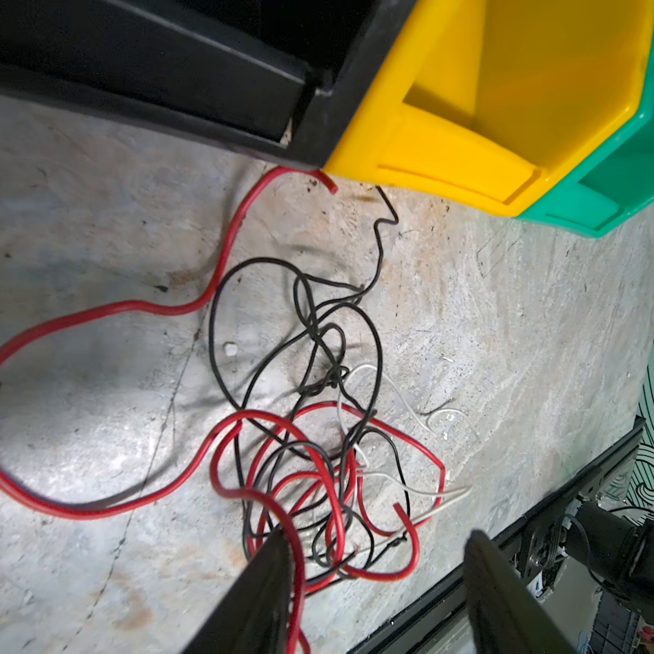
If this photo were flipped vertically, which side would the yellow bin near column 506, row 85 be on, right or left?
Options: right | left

right

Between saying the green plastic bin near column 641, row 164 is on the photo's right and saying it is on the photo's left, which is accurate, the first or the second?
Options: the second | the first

the first

